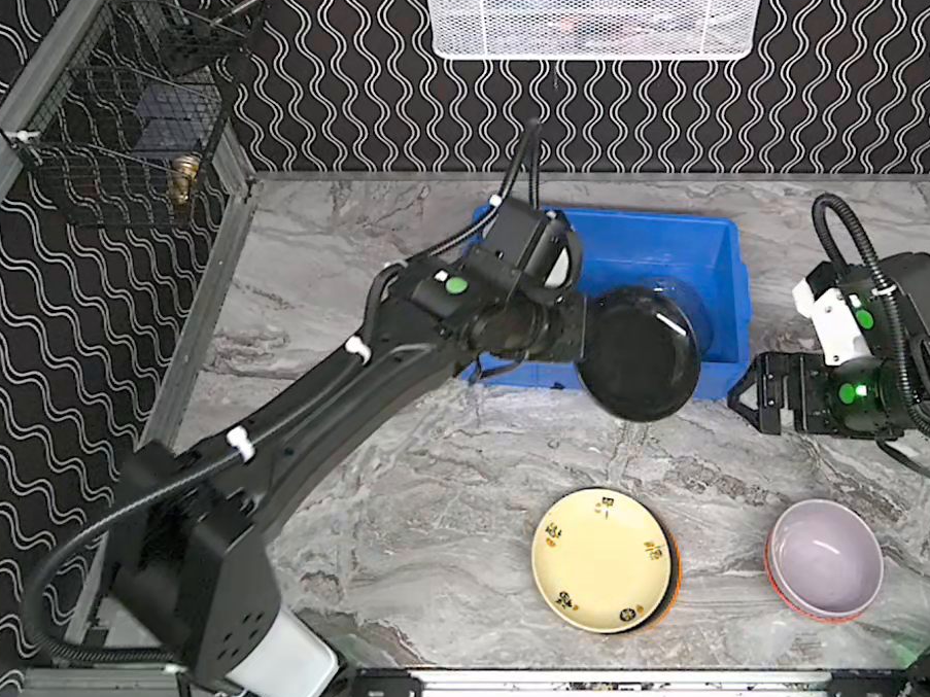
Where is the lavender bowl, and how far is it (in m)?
(824, 559), 0.831 m
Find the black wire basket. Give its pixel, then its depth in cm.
(128, 129), 95.2 cm
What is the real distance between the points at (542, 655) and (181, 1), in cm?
91.9
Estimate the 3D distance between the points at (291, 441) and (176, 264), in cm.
73.2
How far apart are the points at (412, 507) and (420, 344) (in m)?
0.44
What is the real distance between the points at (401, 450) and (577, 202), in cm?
46.8
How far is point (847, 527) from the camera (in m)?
0.81
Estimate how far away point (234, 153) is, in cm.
120.7
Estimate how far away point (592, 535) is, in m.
0.86
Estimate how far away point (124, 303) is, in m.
0.96
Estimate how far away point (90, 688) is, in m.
0.79
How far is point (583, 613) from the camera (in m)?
0.80
